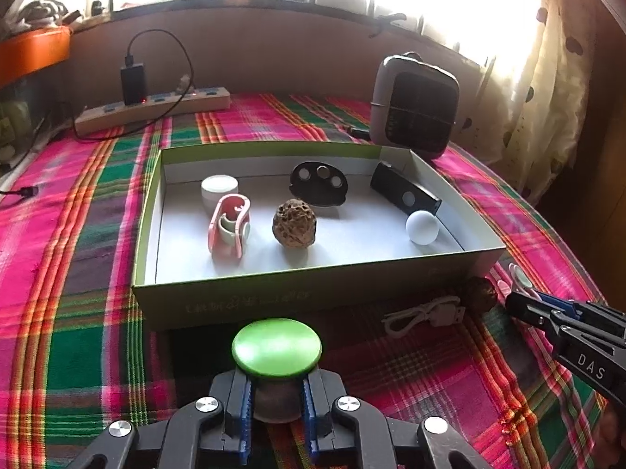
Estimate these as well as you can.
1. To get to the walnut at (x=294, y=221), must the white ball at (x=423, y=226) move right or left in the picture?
left
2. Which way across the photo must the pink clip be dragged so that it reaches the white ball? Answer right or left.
right
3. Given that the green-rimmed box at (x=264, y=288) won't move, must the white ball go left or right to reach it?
left
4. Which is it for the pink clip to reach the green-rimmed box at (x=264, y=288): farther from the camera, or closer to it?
closer
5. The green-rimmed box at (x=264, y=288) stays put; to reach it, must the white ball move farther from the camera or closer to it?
closer
